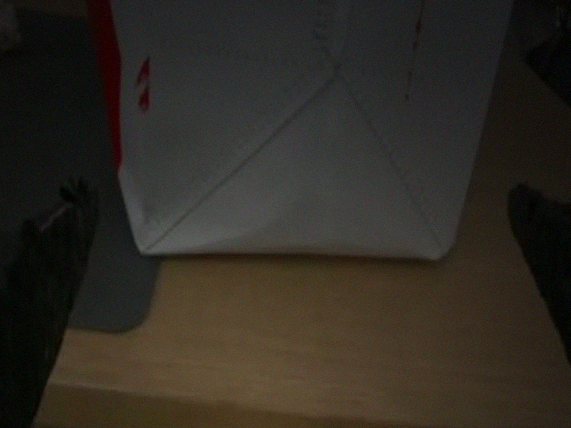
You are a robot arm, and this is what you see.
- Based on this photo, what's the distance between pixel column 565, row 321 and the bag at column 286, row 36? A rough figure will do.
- 184 mm
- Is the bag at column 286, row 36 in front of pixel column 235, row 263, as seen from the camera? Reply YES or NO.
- YES
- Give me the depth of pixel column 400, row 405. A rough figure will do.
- 246 mm
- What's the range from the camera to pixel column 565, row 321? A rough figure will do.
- 109 mm
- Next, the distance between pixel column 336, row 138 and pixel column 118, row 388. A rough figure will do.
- 149 mm
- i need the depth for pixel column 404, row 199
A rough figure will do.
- 303 mm
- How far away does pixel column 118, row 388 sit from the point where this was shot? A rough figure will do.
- 233 mm
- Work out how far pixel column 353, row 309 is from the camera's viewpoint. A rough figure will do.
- 289 mm
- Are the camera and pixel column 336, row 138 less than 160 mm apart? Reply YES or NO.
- NO
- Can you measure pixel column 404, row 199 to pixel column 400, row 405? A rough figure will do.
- 96 mm
